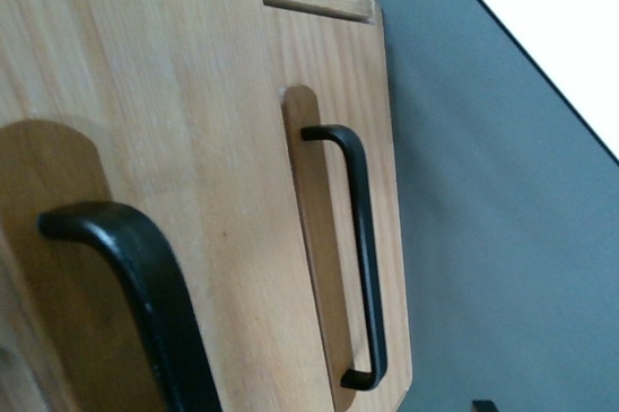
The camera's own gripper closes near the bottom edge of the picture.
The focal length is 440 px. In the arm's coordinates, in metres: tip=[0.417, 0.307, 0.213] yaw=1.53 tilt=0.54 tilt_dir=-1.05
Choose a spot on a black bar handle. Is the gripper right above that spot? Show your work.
Black bar handle: pixel (118, 230)
Going straight down, the gripper lands at: (485, 220)
Error right in the picture ≈ -0.028 m
Error up in the picture ≈ 0.078 m, after correcting for the viewing angle (in raw pixels, the point is below the landing spot)
Picture right, in the arm's axes = (cos(yaw), sin(yaw)) = (cos(1.53), sin(1.53)) = (0.041, 0.999)
Picture up, in the arm's axes = (-sin(yaw), cos(yaw)) = (-0.999, 0.041)
Move = error right * picture right + error up * picture up = -0.028 * (0.041, 0.999) + 0.078 * (-0.999, 0.041) = (-0.079, -0.025) m
Goal = tip + move = (0.417, 0.307) + (-0.079, -0.025) = (0.338, 0.282) m
Length of the move = sqrt((-0.079)^2 + (-0.025)^2) = 0.083 m
Lined up (within 0.02 m)? 0.083 >= 0.02, so no
